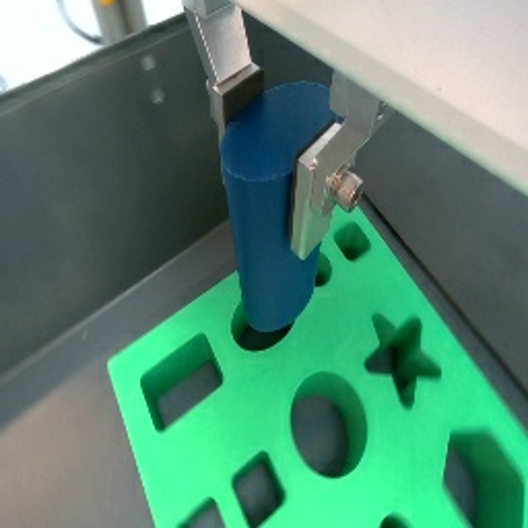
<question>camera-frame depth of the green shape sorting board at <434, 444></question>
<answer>21.4 cm</answer>
